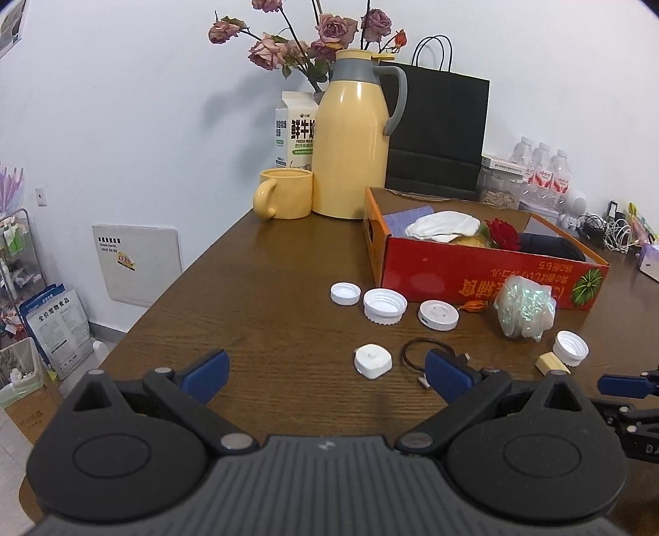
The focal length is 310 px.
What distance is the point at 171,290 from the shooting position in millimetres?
307

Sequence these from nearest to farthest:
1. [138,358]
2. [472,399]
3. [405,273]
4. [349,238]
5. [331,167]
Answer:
1. [472,399]
2. [138,358]
3. [405,273]
4. [349,238]
5. [331,167]

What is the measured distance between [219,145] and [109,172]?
0.45 metres

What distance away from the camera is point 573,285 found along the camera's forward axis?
0.29 metres

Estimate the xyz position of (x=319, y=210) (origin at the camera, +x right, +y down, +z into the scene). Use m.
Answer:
(-0.016, -0.118, 0.550)

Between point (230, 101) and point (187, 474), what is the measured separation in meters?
0.85

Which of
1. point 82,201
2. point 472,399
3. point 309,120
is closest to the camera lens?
point 472,399

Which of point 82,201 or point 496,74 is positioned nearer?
point 496,74

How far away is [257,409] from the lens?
18.7cm

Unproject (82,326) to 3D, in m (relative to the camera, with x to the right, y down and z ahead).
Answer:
(-1.121, 0.233, 1.062)

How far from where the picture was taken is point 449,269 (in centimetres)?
29.0

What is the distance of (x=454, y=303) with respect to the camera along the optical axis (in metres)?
0.31

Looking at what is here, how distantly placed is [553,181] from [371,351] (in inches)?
29.94

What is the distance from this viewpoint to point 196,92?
26.98 inches

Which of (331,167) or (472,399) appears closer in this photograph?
(472,399)

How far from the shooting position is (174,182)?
81.2 centimetres

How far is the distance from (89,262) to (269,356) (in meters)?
1.21

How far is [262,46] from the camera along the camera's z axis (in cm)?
43.1

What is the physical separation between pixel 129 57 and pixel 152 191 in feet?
1.54

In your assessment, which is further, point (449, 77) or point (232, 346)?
point (449, 77)

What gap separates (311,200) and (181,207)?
52.0 centimetres

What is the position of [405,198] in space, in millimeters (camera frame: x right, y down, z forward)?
(127, -126, 481)

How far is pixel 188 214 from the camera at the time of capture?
85.6 centimetres
